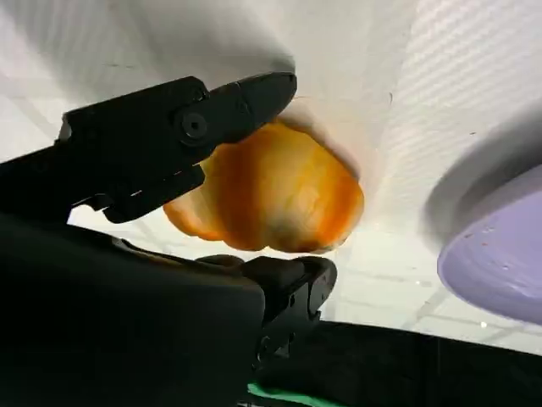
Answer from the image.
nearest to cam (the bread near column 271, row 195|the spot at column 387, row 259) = bread near column 271, row 195
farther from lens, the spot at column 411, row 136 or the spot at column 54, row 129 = spot at column 54, row 129
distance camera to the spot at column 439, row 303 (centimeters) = 30.1
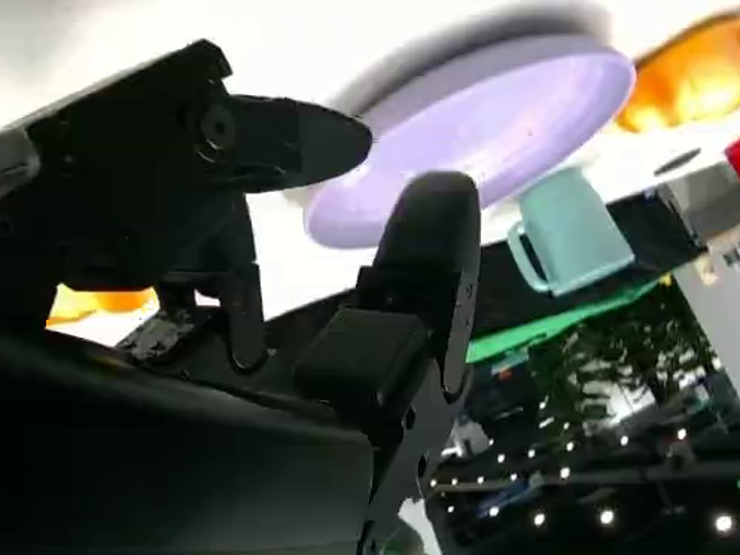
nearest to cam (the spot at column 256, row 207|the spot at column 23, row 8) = spot at column 23, row 8
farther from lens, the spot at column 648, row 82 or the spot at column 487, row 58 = spot at column 648, row 82
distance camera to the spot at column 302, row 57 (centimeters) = 21.9
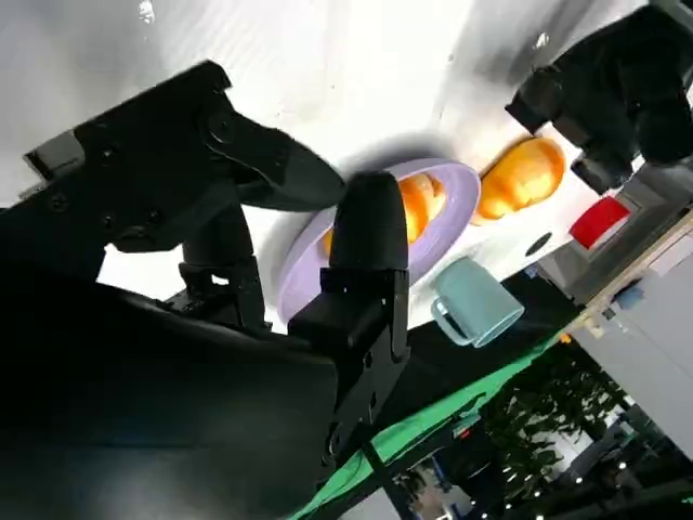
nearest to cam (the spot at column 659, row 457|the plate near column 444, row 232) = plate near column 444, row 232
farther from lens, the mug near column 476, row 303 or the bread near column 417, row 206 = mug
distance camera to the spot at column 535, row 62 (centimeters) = 30.5
